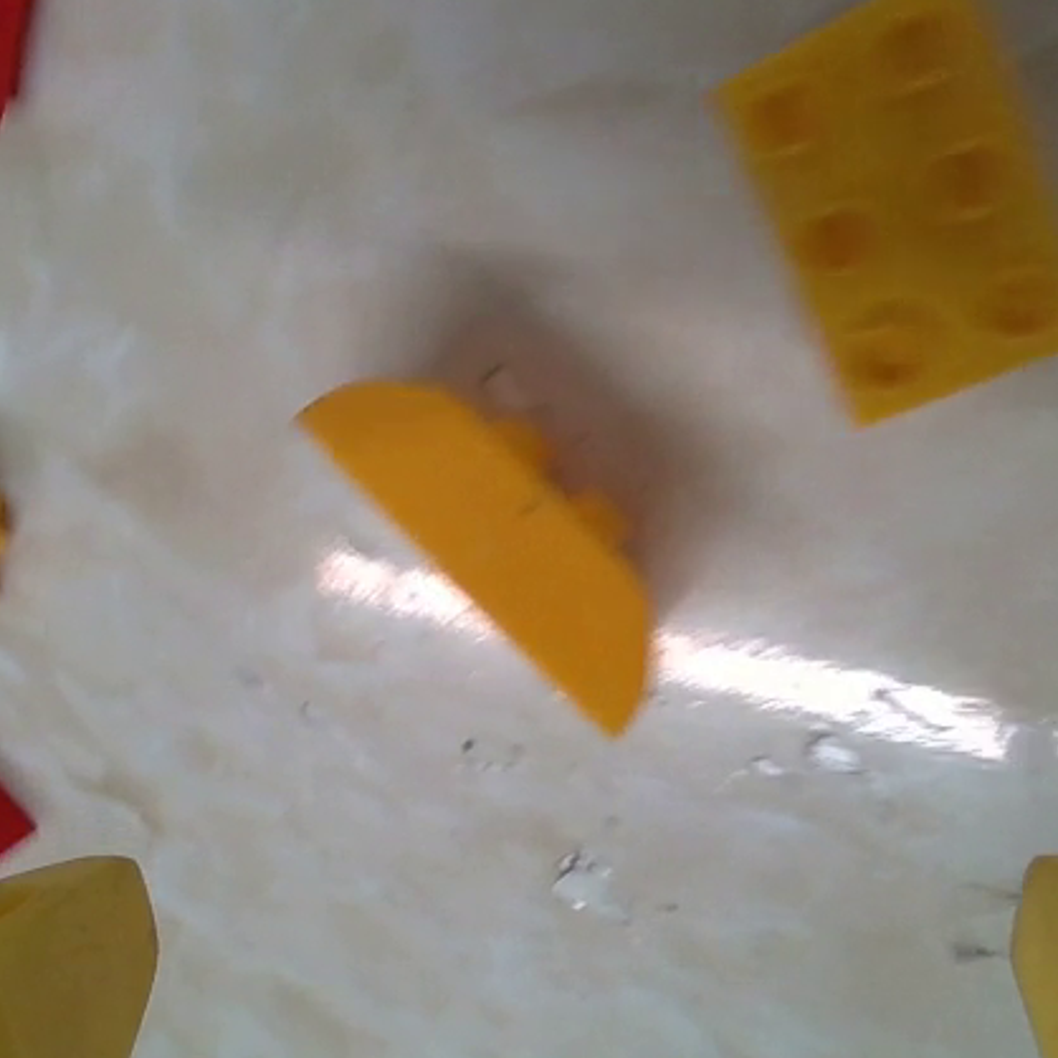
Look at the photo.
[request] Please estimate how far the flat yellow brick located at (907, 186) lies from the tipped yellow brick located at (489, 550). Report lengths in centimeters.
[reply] Somewhere around 7.1 cm.
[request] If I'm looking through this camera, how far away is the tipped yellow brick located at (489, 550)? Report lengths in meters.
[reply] It's 0.140 m away.
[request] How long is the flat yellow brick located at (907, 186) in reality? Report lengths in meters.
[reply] Estimated 0.047 m.
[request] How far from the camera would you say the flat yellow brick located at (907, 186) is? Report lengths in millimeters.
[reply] Maybe 119 mm.
